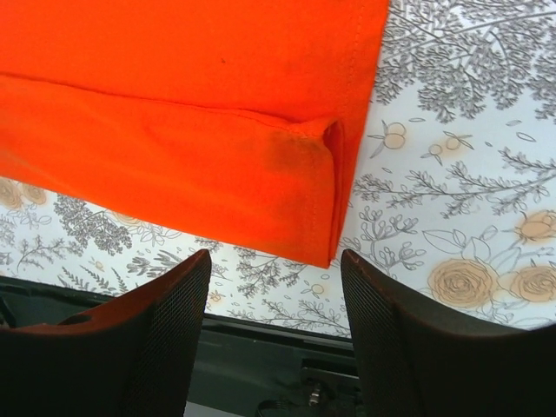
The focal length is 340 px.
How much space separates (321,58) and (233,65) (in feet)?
0.175

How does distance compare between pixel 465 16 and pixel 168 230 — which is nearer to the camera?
pixel 465 16

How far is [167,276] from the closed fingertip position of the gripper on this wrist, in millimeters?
52

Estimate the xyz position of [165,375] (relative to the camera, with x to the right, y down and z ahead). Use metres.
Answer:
(-0.030, 0.043, 0.089)

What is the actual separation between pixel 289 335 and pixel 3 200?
0.312m

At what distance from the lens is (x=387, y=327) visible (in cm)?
8.5

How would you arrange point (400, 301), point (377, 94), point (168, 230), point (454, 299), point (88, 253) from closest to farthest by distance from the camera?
point (400, 301) → point (377, 94) → point (454, 299) → point (168, 230) → point (88, 253)

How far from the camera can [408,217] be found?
20.9cm

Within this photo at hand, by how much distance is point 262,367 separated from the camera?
320mm

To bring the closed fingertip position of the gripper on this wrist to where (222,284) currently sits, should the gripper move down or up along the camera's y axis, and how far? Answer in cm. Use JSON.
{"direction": "down", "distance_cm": 4.2}

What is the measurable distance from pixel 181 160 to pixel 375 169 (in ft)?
0.434

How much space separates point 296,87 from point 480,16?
9.3 centimetres

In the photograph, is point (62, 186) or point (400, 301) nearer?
point (400, 301)

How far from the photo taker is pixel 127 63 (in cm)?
22.3

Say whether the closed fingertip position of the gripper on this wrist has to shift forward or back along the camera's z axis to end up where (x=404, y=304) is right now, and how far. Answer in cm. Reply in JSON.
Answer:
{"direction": "back", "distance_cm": 6.3}

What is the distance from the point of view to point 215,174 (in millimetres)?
236

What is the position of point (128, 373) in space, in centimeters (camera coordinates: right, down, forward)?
(-3.0, 3.2, 6.8)

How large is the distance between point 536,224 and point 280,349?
0.703 feet

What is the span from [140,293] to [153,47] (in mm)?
176

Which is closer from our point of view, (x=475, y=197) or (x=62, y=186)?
(x=475, y=197)

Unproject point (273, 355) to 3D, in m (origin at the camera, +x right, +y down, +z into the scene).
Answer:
(-0.005, 0.129, 0.307)

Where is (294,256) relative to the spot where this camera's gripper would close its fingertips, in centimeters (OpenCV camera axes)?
(1.3, 1.2, 9.3)

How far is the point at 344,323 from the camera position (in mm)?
264

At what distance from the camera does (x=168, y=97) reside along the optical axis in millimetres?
224

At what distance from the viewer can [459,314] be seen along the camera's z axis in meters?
0.080

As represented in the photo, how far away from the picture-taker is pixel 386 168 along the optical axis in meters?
0.200

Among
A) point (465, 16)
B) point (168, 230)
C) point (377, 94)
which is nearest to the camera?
point (465, 16)
